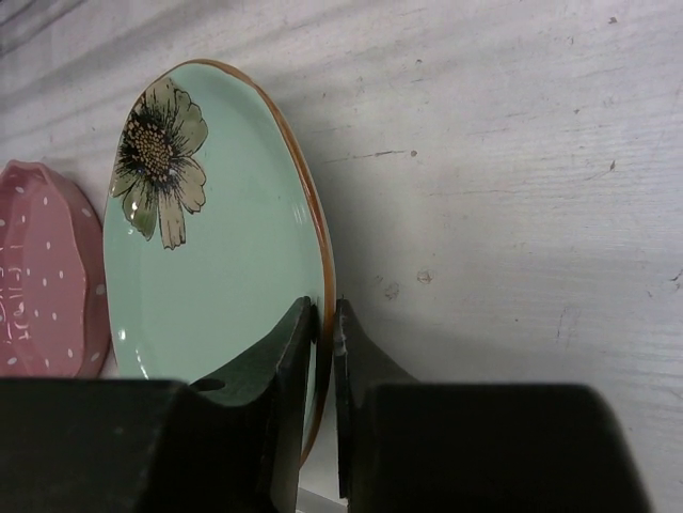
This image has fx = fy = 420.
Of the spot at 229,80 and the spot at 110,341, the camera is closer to the spot at 229,80.
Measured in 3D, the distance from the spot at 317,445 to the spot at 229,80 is 166mm.
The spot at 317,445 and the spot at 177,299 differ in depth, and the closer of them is the spot at 317,445.
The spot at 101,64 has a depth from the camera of 284mm.
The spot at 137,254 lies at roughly 245mm from the camera.
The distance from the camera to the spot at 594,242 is 131mm.
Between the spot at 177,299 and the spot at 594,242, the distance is 199mm.
